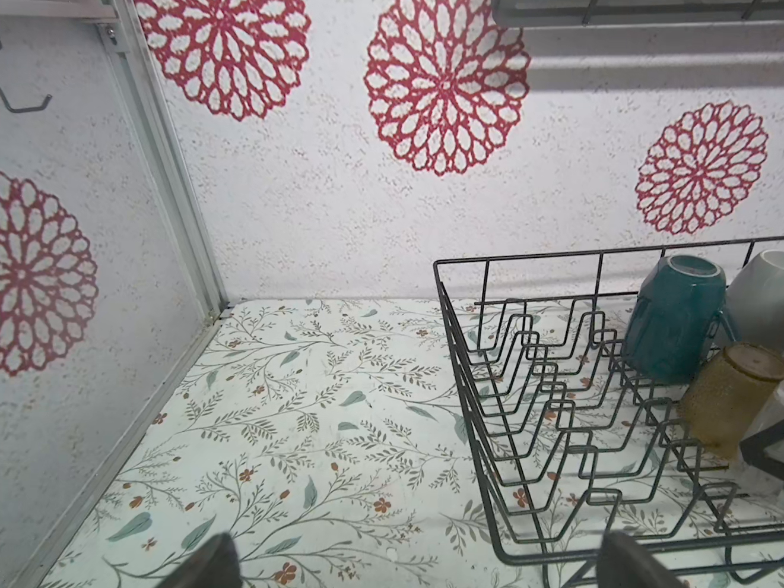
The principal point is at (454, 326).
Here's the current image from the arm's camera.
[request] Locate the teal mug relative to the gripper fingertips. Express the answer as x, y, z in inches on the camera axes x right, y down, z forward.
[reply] (9.6, -3.5, 11.3)
